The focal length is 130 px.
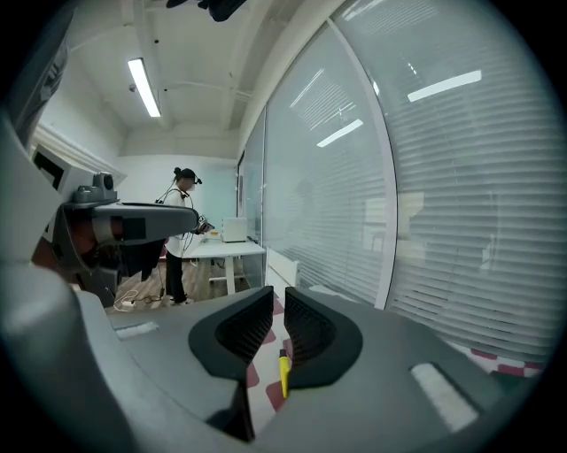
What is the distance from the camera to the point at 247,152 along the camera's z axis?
1849 millimetres

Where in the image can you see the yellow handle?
[283,372]

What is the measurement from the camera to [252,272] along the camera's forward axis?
1.538m

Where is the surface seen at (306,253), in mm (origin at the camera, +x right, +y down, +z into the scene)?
(114, 146, 648)

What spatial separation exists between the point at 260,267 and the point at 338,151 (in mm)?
1159

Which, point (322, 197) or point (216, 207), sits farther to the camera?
point (216, 207)

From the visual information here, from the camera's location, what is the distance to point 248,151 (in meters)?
1.817

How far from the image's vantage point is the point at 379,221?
0.338m

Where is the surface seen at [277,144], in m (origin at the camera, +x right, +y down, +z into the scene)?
(-0.047, -0.602, 0.926)

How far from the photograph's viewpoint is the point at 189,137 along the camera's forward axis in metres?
2.324

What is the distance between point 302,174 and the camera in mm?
672

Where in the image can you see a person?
(181, 234)

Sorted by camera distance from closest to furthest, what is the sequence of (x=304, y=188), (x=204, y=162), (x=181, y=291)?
(x=304, y=188) < (x=181, y=291) < (x=204, y=162)

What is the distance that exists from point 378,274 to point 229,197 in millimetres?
2950

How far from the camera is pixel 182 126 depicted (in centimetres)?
222.9

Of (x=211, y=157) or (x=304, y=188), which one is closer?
(x=304, y=188)

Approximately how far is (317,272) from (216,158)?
3.120m

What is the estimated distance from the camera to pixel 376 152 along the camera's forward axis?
329 mm

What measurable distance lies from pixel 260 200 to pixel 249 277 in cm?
104.8
